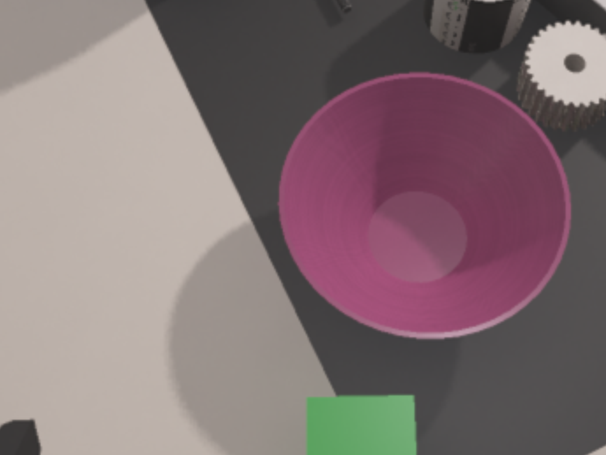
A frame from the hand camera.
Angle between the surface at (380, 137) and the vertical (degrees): 43
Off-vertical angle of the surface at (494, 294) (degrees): 43
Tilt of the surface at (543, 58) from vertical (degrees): 90
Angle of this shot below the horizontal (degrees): 66
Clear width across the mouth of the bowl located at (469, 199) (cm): 11.5
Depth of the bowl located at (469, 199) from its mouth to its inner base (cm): 3.8
